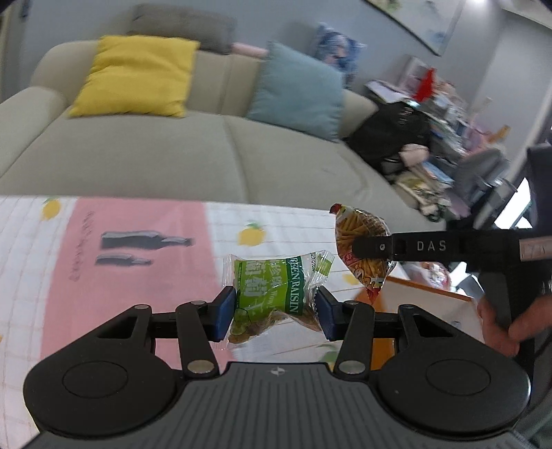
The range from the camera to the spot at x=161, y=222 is 462mm.
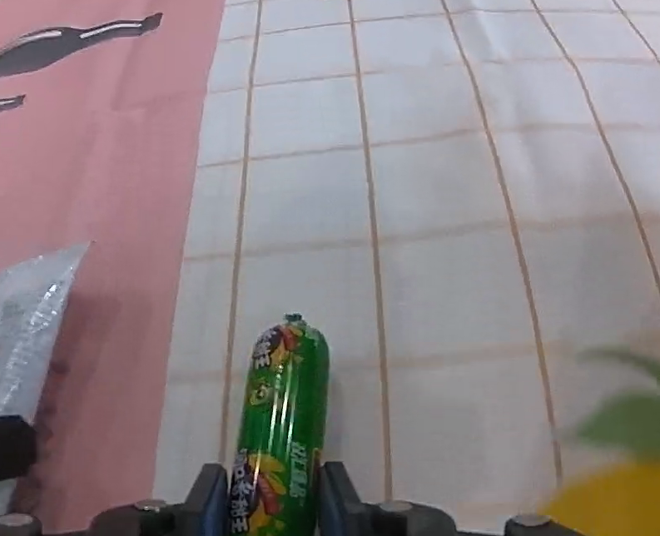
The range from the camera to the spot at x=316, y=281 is 210mm.
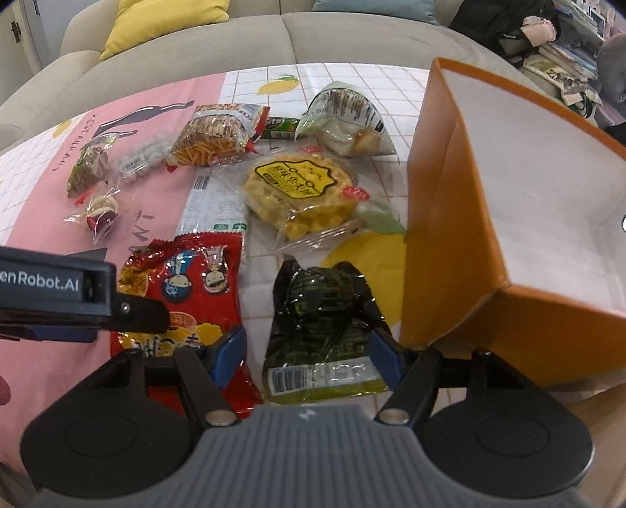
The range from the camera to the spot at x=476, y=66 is 515mm.
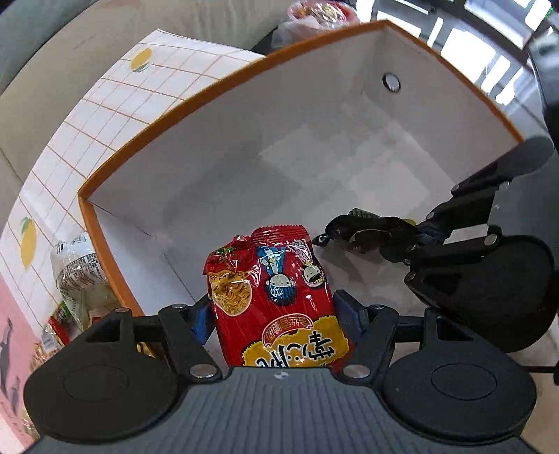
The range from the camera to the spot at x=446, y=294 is 91mm.
